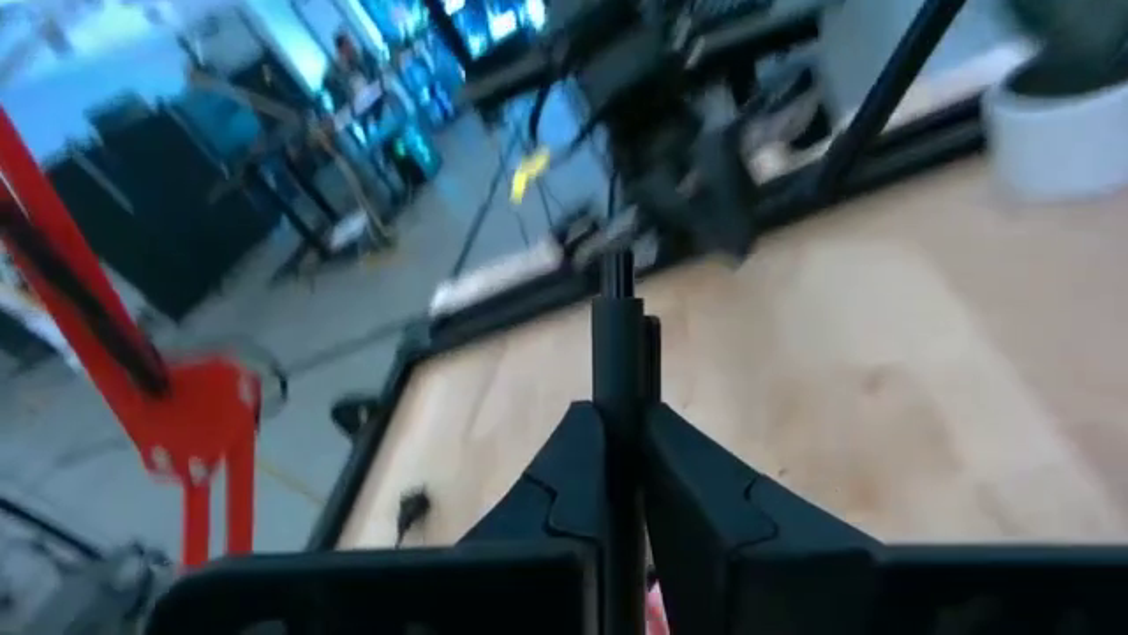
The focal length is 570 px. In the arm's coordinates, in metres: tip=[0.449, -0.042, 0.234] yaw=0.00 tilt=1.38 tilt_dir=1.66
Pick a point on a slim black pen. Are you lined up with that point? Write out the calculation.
Slim black pen: pixel (615, 353)
Going straight down, the gripper lands at: (621, 423)
Error right in the image ≈ 0.006 m
Error up in the image ≈ 0.001 m
Image right, in the arm's axes = (cos(yaw), sin(yaw)) = (cos(0.00), sin(0.00)) = (1.000, 0.000)
Image up, in the arm's axes = (-sin(yaw), cos(yaw)) = (0.000, 1.000)
Move = error right × image right + error up × image up = 0.006 × (1.000, 0.000) + 0.001 × (0.000, 1.000) = (0.006, 0.001) m
New position = tip + move = (0.449, -0.042) + (0.006, 0.001) = (0.455, -0.041) m
Length of the move = √(0.006² + 0.001²) = 0.006 m
Lined up (within 0.02 m)? 0.006 < 0.02, so yes
